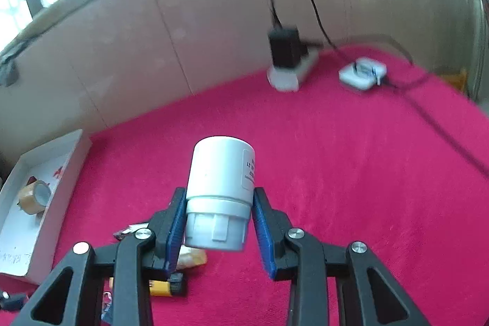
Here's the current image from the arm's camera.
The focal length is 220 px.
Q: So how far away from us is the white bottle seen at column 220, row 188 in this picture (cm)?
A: The white bottle seen at column 220, row 188 sits about 9.9 centimeters away.
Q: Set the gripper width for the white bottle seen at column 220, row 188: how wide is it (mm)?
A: Around 33 millimeters across.
